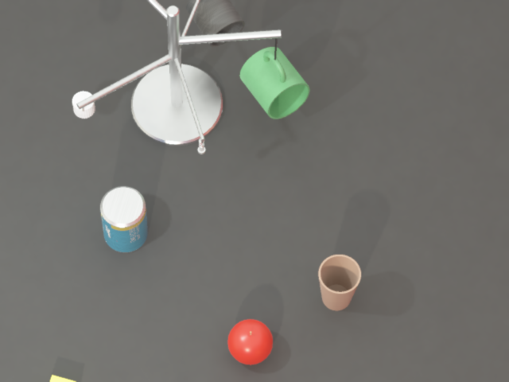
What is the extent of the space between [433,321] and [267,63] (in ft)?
1.677

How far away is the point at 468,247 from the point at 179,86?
1.840 feet

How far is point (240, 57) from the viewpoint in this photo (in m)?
3.307

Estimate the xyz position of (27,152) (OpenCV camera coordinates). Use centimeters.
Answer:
(-39.0, -6.6, 321.8)

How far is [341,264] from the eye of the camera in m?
3.059

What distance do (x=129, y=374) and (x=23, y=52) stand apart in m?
0.636

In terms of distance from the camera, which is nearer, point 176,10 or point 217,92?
point 176,10

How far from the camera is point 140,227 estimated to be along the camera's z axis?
3074 mm

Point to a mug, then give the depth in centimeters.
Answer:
(216, 17), 313.7 centimeters

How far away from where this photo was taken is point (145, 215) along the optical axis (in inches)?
120.82

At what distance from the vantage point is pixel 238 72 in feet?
10.805

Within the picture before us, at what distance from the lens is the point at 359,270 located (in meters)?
3.025

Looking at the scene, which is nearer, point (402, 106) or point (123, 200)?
point (123, 200)

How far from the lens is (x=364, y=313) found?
309.9cm

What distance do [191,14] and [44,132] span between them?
1.115ft

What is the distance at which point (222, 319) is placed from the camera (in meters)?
3.090

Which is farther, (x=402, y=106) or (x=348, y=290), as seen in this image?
(x=402, y=106)

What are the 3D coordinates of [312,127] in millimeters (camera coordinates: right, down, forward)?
(101, -110, 3248)

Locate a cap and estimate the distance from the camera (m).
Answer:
[87,108], 3.072 m
